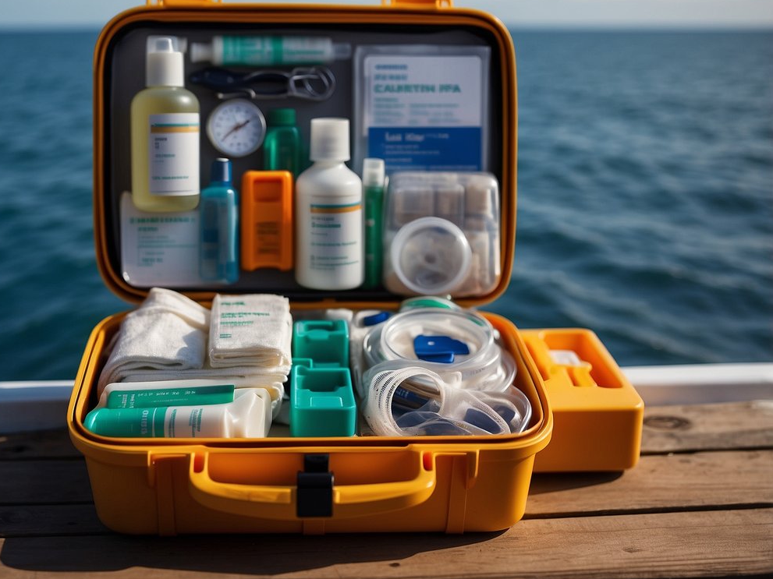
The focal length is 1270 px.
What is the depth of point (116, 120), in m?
1.103
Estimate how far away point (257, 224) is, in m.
1.107
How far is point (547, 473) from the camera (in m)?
1.002
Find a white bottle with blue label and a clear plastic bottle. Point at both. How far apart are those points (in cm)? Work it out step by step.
White bottle with blue label: at (328, 212), depth: about 106.6 cm
Clear plastic bottle: at (165, 133), depth: about 105.9 cm
Difference across the image: about 15.1 cm
Depth difference = 106.6 - 105.9 = 0.7 cm
Total distance = sqrt(difference across the image^2 + depth difference^2) = sqrt(15.1^2 + 0.7^2) = 15.1 cm
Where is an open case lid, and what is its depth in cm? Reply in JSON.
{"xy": [346, 102], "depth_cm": 112.2}
